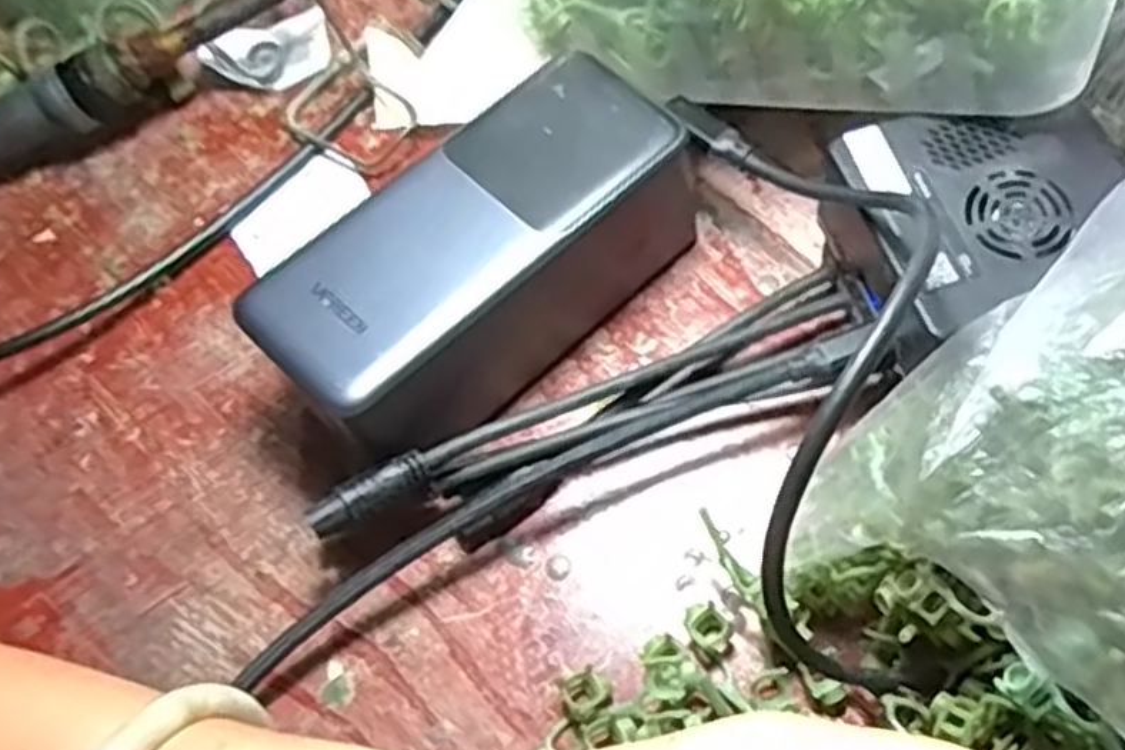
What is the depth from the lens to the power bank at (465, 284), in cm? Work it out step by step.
Edges: (305, 400), (676, 124)
Actual span across the line of sight ≈ 13.8 cm
Apparent span = sqrt((676 - 305)^2 + (400 - 124)^2) = 462 px
Focal length ≈ 1040 px
Distance from the camera = focal length * actual span / apparent span = 1040 * 13.8 / 462 = 31.1 cm
